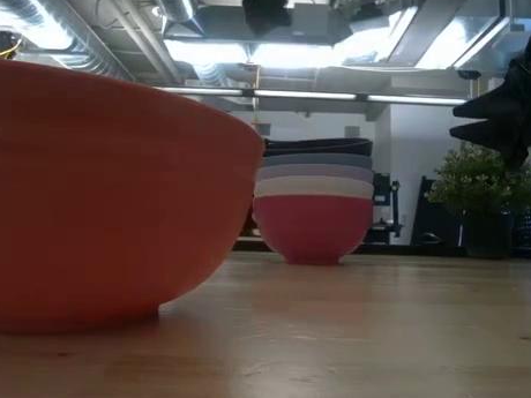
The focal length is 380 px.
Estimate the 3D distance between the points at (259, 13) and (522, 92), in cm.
32.4
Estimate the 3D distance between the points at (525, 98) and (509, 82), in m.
0.038
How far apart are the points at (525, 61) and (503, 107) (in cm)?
9.2
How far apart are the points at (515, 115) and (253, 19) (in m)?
0.344
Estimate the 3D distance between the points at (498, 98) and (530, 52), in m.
0.054
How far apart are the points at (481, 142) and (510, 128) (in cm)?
4.4
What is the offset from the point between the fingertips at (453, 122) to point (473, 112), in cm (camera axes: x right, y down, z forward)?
1.1, -0.6, -3.1
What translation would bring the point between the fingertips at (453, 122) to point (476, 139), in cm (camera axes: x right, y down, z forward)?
3.0, 2.0, 0.3
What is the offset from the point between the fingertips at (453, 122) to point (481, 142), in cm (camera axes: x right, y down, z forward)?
3.7, 2.4, 0.3
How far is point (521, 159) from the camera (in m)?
0.479
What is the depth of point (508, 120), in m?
0.482
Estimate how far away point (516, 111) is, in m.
0.412
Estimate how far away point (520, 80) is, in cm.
41.0
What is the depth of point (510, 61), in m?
0.475
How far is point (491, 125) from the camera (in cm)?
47.8
